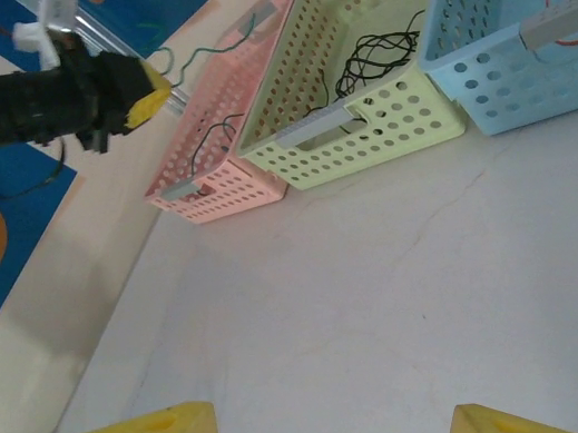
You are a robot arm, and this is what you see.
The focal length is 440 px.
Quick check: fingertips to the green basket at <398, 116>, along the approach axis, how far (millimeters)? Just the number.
279
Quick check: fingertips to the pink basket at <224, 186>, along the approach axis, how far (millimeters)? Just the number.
398
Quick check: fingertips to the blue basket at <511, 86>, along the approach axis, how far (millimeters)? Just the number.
223
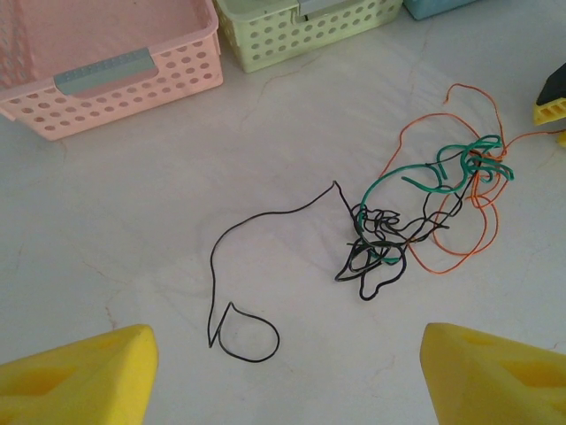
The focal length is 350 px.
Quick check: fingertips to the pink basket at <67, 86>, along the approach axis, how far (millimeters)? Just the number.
228
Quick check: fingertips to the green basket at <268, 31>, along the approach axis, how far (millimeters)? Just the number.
303
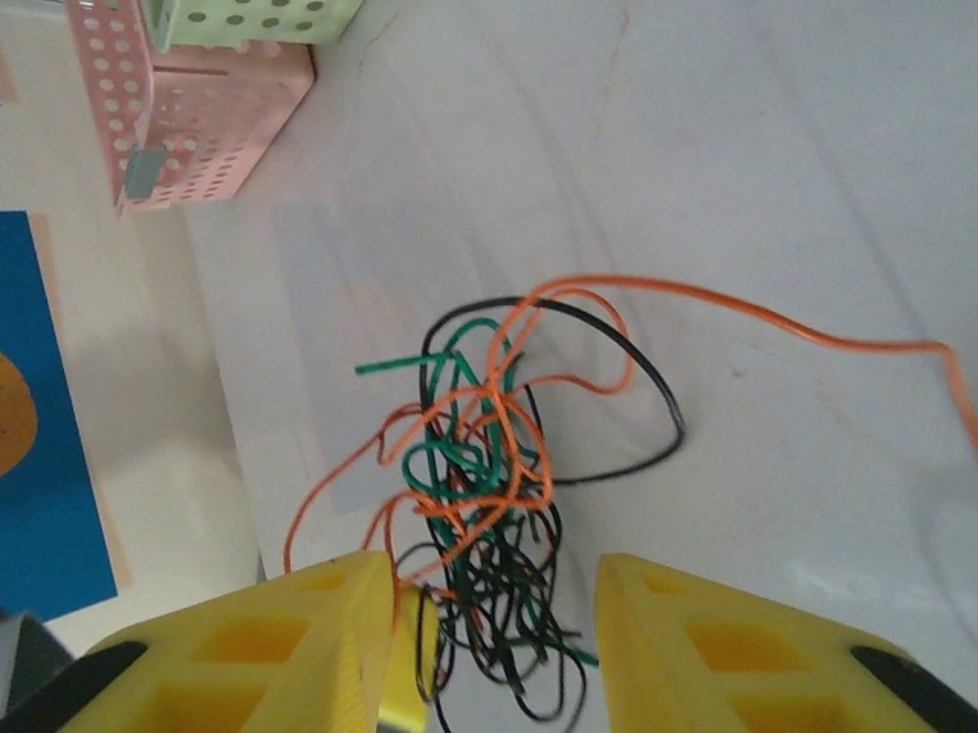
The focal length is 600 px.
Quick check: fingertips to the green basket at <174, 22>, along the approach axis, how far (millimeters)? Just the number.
197
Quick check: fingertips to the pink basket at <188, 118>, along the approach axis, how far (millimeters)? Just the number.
262
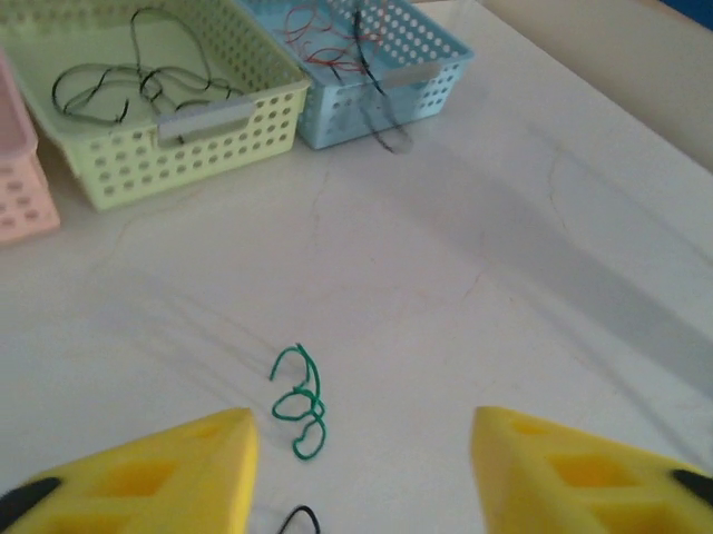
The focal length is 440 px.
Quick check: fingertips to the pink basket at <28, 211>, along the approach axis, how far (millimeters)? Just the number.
224
